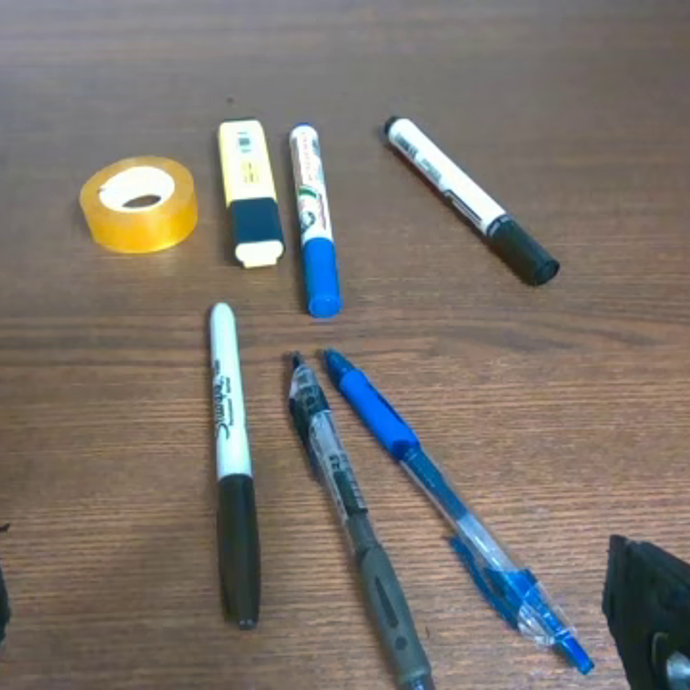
1. Which way, left or right, should the view swing so the shot moves off the roll seen at (138, 194) and onto the grey marker seen at (309, 405)?
Right.
2. If the photo were flipped upside down, which of the roll seen at (138, 194) or the blue pen seen at (505, 581) would end up nearer the bottom edge?
The roll.
3. If the gripper moved sideways into the blue pen seen at (505, 581), which side of the gripper, right or left, would trail behind the contact, as the camera sees it?
Left.
4. If my eyes are on the grey marker seen at (309, 405) and I'm where the camera is, should I glance right or left to spot the roll seen at (138, 194)?
Left.
5. If a point cloud filter discards everything beyond a cutoff distance, which of the roll seen at (138, 194) or the blue pen seen at (505, 581) could survive while the other is cut?
The blue pen.
6. Would turning the camera right swing it toward or away from the blue pen seen at (505, 581)?
Toward.
